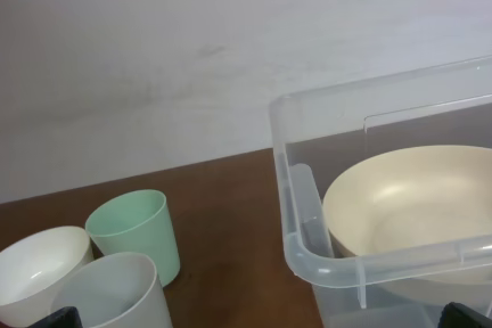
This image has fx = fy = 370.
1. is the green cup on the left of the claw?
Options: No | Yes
Yes
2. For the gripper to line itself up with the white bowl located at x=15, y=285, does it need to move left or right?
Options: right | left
left
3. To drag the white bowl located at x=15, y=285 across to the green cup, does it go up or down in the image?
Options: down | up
up
